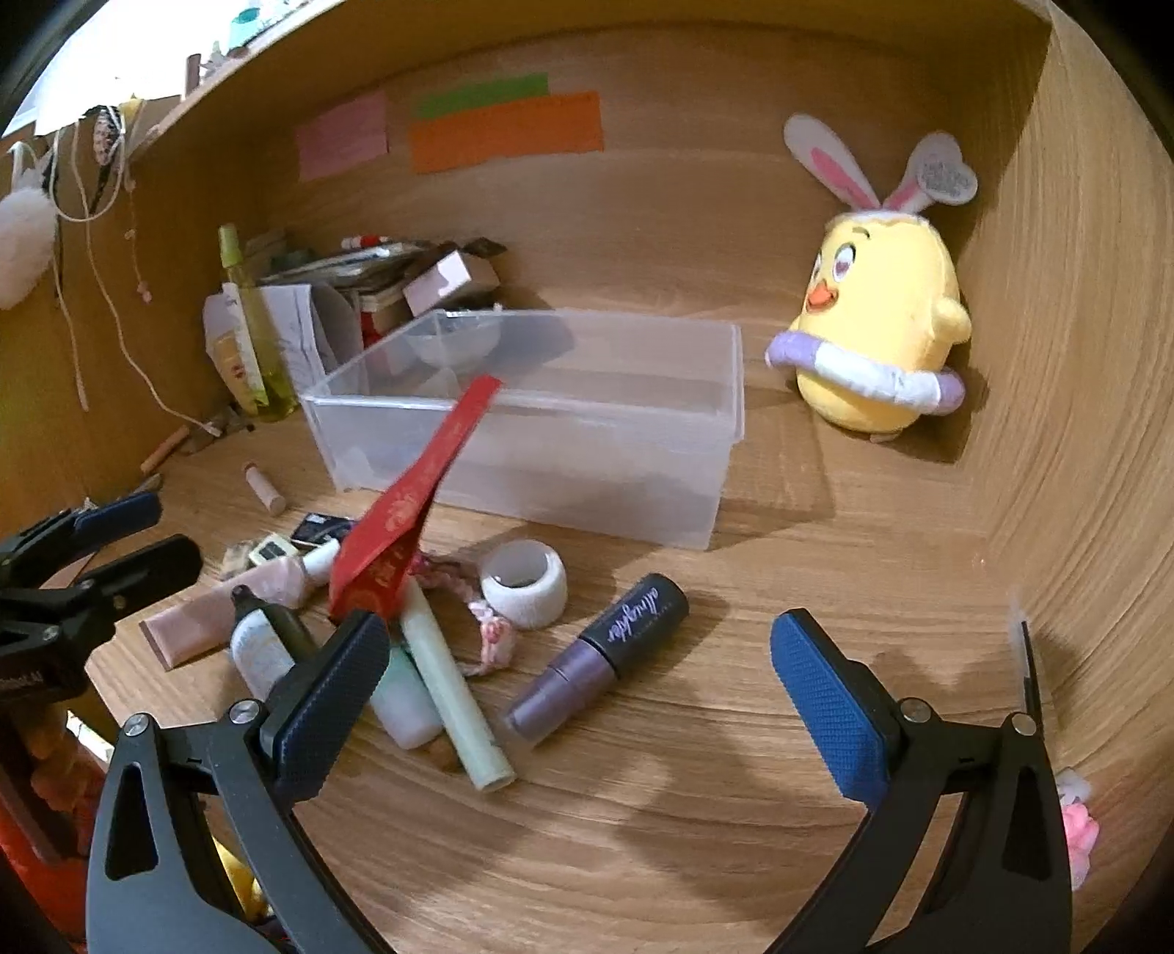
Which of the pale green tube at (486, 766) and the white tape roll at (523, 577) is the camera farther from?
Probably the white tape roll.
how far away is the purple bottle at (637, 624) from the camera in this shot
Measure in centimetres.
The purple bottle at (637, 624) sits about 17.0 centimetres away.
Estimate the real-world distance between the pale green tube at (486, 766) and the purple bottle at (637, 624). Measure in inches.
The distance is about 3.1 inches.
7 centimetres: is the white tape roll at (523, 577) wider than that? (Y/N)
N
